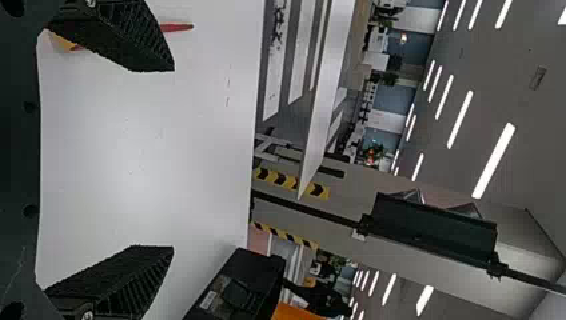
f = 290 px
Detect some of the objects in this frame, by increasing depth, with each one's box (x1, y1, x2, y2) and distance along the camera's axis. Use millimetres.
1. black electronic device: [184, 249, 286, 320]; 711 mm
2. ceiling light: [473, 123, 515, 199]; 3712 mm
3. ceiling light: [416, 285, 434, 317]; 5296 mm
4. ceiling light: [447, 91, 474, 149]; 5715 mm

